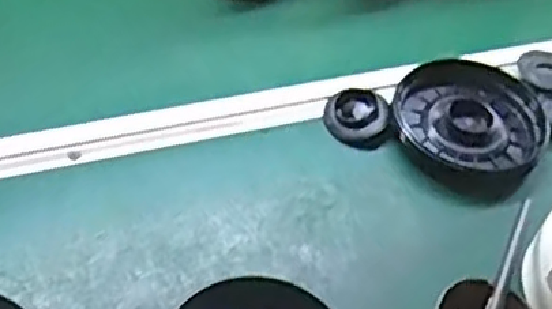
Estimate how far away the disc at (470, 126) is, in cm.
74.8
